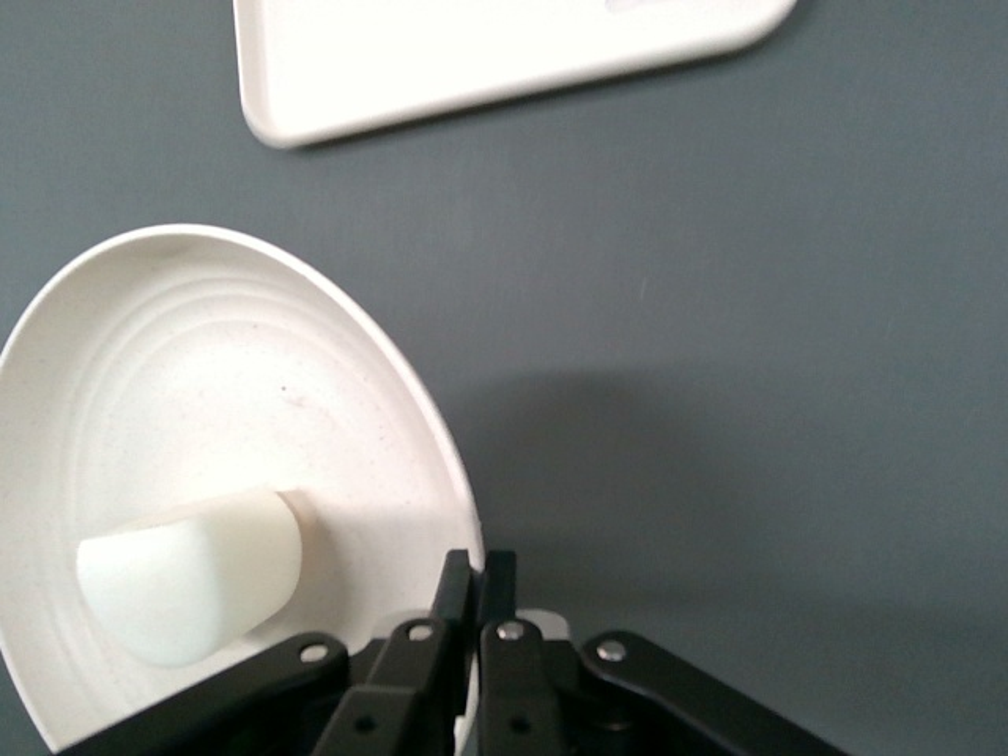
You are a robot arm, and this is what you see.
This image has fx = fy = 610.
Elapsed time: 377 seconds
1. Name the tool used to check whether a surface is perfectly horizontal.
A spirit level
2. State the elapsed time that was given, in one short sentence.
The elapsed time is 377 seconds.
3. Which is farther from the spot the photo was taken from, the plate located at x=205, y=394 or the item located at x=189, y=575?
The farther one is the plate.
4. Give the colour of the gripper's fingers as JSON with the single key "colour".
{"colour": "black"}
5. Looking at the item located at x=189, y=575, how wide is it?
Around 3.7 cm, I'd say.
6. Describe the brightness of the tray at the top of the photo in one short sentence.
The tray is very bright and looks overexposed, with little surface detail visible.
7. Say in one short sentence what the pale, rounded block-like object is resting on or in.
It is resting in a round, off-white dish.
